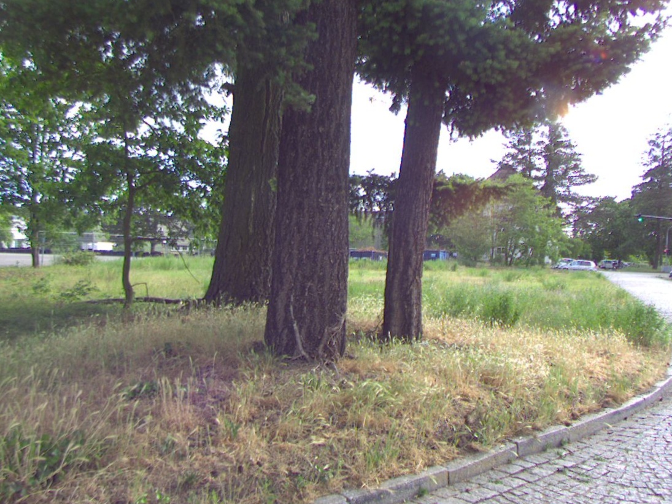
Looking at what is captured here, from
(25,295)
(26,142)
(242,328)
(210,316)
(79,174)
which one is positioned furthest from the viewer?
(26,142)

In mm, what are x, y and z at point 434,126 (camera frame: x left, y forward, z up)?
(-1132, 7248, 1409)

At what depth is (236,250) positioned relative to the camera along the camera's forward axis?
8507 mm

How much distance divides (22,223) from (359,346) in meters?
20.6

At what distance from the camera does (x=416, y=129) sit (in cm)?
726

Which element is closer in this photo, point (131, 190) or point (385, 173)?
point (385, 173)

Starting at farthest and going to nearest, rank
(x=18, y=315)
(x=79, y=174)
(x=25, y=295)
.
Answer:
(x=25, y=295) > (x=79, y=174) > (x=18, y=315)

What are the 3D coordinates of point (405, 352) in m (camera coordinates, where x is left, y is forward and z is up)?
(-0.74, 6.66, -1.05)

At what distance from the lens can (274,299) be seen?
18.5ft

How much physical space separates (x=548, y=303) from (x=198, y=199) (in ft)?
29.4

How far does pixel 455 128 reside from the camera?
6.25m

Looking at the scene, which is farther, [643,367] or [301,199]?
[643,367]

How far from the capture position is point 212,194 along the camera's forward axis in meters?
10.2

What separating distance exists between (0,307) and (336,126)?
6.80 meters

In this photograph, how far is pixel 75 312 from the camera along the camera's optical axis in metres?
8.80

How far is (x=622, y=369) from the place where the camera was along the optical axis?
768 centimetres

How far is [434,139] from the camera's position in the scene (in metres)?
7.24

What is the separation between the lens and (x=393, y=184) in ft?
25.9

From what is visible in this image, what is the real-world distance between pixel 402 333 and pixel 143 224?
18.2 feet

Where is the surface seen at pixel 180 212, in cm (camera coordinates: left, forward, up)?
(291, 1119, 71)

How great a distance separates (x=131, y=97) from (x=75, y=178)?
26.7 ft

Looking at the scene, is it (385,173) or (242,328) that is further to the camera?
(385,173)

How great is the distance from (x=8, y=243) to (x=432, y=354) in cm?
2746
